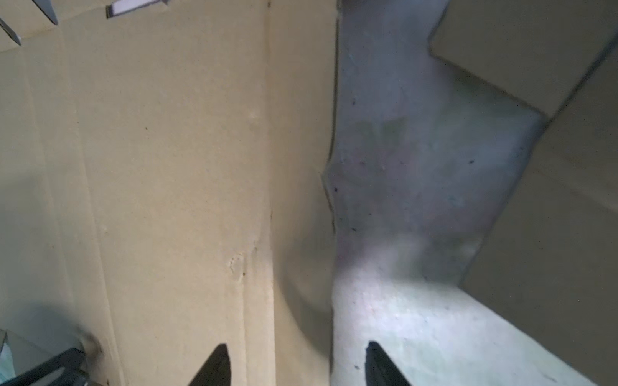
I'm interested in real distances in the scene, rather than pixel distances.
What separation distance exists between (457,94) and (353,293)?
0.09 metres

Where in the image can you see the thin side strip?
(302, 207)

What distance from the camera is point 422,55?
0.10m

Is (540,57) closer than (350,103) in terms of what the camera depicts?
Yes

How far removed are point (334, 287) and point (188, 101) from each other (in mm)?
121

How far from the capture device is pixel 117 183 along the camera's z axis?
171 millimetres

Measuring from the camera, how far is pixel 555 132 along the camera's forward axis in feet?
0.30

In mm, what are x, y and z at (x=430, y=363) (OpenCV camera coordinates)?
(56, 74, 120)

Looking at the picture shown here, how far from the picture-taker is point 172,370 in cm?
18.5

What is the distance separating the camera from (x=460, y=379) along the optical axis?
0.385 ft

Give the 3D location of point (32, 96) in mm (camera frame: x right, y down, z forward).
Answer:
(-211, -69, 189)

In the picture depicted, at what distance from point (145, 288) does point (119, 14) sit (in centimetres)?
16.4

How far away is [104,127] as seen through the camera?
0.547ft

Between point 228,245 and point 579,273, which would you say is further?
point 228,245

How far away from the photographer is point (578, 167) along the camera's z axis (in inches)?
3.55

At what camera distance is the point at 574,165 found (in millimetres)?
90

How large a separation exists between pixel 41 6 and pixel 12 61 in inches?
2.24

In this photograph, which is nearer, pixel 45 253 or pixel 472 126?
pixel 472 126
